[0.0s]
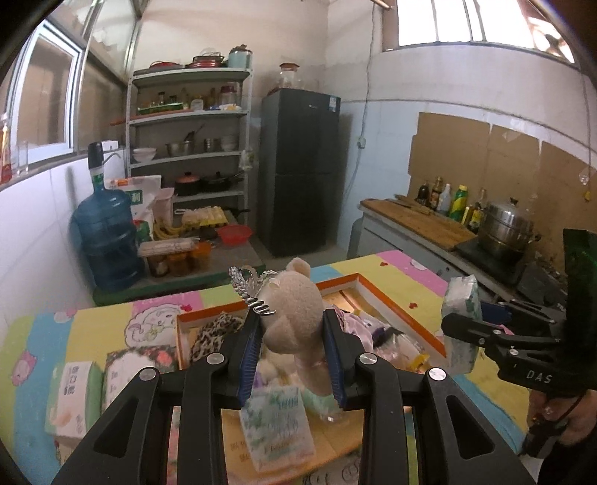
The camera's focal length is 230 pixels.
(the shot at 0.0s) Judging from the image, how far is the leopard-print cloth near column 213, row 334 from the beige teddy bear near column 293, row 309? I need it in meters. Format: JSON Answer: {"value_m": 0.169}
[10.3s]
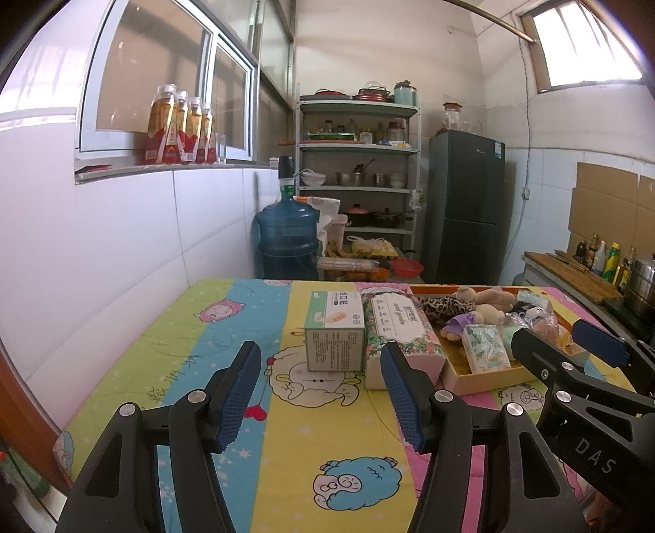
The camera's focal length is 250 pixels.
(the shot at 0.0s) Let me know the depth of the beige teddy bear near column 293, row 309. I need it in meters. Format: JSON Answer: {"value_m": 0.106}
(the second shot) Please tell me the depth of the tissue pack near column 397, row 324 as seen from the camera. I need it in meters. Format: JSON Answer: {"value_m": 0.275}
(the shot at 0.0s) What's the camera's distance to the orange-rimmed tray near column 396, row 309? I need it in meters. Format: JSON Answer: {"value_m": 0.310}
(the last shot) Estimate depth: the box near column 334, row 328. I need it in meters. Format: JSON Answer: {"value_m": 0.260}
